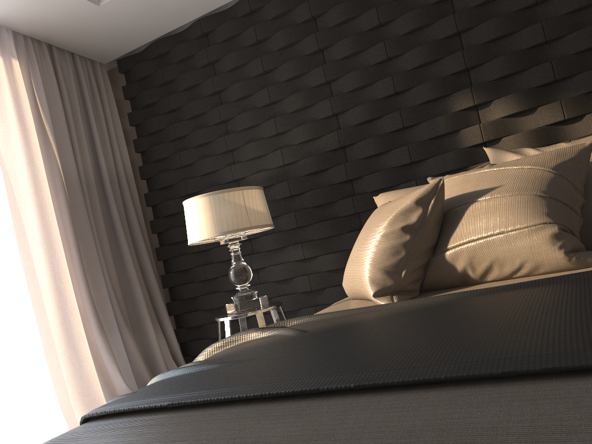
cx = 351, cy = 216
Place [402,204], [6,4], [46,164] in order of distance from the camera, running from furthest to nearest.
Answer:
[46,164]
[6,4]
[402,204]

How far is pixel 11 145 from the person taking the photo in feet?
9.31

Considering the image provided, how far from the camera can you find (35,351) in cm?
275

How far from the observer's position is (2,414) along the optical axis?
2522 mm

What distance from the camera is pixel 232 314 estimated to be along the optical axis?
2676 mm

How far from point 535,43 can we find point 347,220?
1375 millimetres

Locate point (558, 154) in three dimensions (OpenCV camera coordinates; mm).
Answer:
(706, -213, 1741)

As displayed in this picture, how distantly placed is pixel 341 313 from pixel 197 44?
2.58 meters

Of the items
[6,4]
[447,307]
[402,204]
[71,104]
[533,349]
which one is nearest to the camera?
[533,349]

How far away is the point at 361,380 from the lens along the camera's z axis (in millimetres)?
878

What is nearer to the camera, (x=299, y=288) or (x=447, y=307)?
(x=447, y=307)

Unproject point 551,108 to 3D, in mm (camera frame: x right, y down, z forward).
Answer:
(981, -530, 2494)

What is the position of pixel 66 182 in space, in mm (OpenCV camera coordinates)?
(-1768, -211, 3153)

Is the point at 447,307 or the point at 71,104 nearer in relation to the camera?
the point at 447,307

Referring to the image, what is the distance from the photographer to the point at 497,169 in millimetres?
1782

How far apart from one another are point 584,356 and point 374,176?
7.25 feet

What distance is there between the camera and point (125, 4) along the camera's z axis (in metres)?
3.02

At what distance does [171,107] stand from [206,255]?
1.04 m

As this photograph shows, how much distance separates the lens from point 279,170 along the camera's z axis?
3198 mm

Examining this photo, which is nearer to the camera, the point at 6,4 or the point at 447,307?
the point at 447,307

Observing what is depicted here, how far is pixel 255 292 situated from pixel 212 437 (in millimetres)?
1859

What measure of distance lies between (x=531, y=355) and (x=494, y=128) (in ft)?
6.57

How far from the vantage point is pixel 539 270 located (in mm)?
1567
